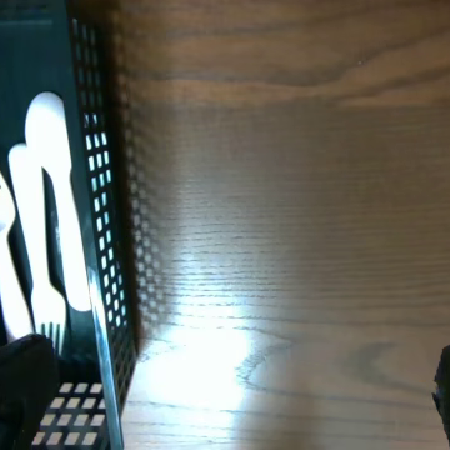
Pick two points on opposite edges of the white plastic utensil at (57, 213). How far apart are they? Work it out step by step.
Physical span ≈ 15.2 cm
Edge pixels: (41, 94), (70, 304)
Span in the image = √((70 - 41)² + (304 - 94)²) = 212 px
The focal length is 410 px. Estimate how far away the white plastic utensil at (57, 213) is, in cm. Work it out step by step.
Distance from the camera = focal length × physical span / span in the image = 410 × 15.2 / 212 = 29.4 cm
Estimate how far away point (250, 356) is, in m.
0.327
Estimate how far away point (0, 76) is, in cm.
26.9
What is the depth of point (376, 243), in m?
0.296
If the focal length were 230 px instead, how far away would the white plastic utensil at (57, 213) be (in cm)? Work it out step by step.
Distance from the camera = focal length × physical span / span in the image = 230 × 15.2 / 212 = 16.5 cm
